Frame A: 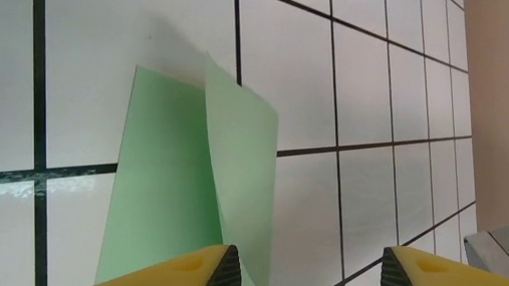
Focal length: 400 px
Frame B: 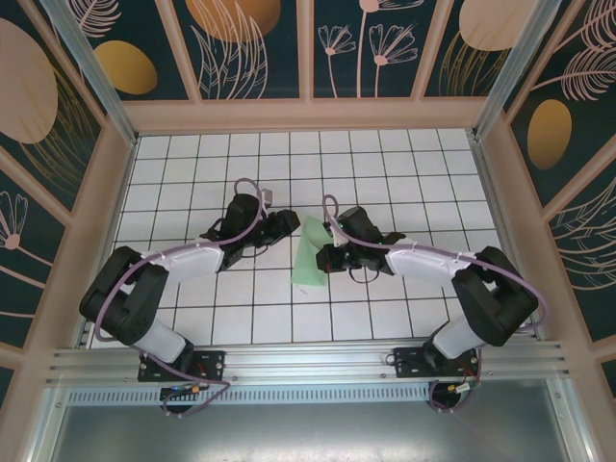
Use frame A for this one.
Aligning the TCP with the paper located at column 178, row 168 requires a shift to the left.
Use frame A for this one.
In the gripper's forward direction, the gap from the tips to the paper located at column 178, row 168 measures 0.089 m.
